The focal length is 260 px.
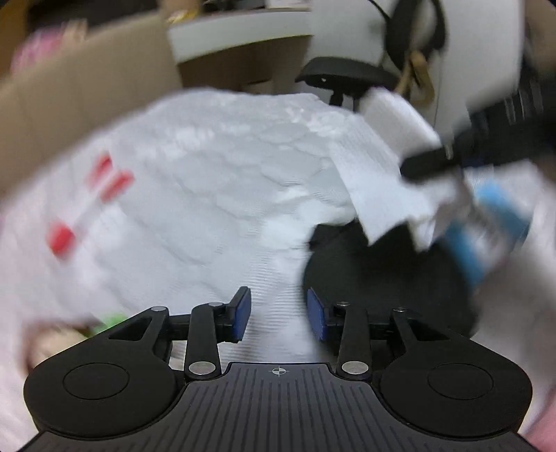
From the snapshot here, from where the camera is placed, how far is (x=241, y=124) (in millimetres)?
437

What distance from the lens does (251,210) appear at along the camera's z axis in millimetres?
266

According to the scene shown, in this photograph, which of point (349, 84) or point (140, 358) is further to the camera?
point (349, 84)

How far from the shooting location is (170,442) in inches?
1.40

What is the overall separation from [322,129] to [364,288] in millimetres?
289

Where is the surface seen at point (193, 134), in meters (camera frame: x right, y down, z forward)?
(-0.156, -0.176, 0.440)

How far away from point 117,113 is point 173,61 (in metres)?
0.266

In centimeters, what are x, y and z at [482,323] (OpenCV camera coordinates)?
(15.6, 7.2, 14.4)

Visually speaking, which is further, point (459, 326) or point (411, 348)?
point (459, 326)

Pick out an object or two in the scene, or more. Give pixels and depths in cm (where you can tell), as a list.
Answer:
- blue packet (487, 229)
- white quilted mattress (209, 195): 29.6 cm
- container (386, 275): 18.4 cm

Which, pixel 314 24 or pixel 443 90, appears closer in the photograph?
pixel 443 90

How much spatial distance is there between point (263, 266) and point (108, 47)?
2.726 ft

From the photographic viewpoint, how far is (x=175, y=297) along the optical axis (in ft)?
0.665

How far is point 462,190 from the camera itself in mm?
116

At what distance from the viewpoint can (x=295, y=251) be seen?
0.724 feet

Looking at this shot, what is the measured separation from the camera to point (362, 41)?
3.371 feet

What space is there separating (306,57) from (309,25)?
223 mm

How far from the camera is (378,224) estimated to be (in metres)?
0.156
